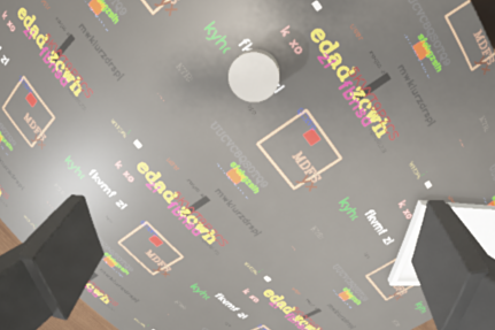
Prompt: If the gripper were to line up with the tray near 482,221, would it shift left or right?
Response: Right

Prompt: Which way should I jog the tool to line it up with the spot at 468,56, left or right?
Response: Right

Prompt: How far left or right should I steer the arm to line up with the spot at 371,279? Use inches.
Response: Right 4.4 in

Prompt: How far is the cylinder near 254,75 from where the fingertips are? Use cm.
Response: 17.3 cm

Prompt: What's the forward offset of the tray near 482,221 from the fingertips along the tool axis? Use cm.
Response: 19.2 cm

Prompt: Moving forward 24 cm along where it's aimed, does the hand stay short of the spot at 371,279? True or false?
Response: False

